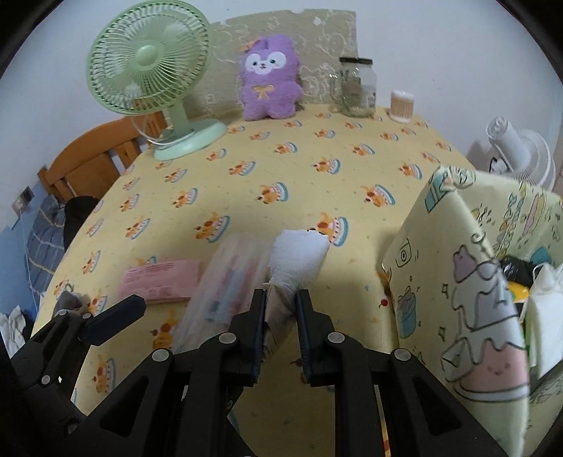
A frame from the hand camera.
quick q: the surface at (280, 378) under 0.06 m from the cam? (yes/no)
No

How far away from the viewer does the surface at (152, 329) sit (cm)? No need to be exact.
About 15 cm

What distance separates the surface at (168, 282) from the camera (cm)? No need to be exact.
About 17 cm

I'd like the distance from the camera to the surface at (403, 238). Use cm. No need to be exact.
About 11 cm

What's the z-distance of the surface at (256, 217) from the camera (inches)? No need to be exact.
About 9 in

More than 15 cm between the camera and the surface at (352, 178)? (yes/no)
Yes

